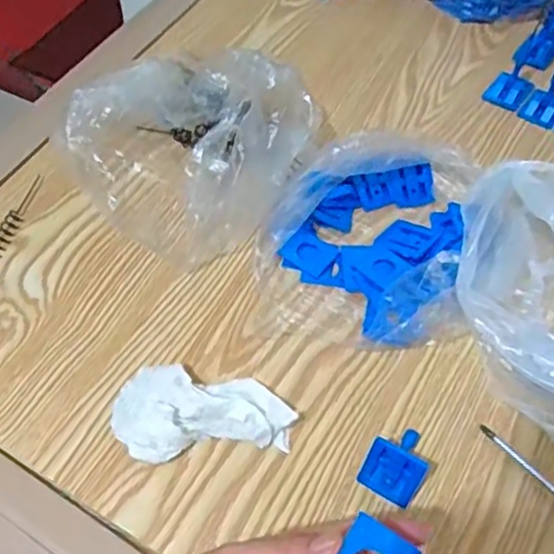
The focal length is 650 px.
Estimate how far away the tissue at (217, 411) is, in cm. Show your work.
Opposite edges: (111, 431), (298, 414)
Actual size ≈ 12.8 cm
Size in pixels = √((298 − 111)² + (431 − 414)²) = 188 px
Distance from the camera = focal length × actual size / size in pixels = 650 × 12.8 / 188 = 44.3 cm
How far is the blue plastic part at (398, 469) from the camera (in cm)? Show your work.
Opposite edges: (416, 430), (380, 497)
Actual size ≈ 4.8 cm
Size in pixels = √((416 − 380)² + (497 − 430)²) = 76 px
Distance from the camera = focal length × actual size / size in pixels = 650 × 4.8 / 76 = 41.1 cm
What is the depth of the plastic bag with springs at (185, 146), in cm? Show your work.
Opposite edges: (250, 49), (127, 237)
Actual size ≈ 18.8 cm
Size in pixels = √((250 − 127)² + (237 − 49)²) = 225 px
Distance from the camera = focal length × actual size / size in pixels = 650 × 18.8 / 225 = 54.3 cm
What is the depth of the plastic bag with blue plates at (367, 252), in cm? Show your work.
Opposite edges: (256, 244), (463, 244)
Actual size ≈ 16.2 cm
Size in pixels = 463 − 256 = 207 px
Distance from the camera = focal length × actual size / size in pixels = 650 × 16.2 / 207 = 50.9 cm
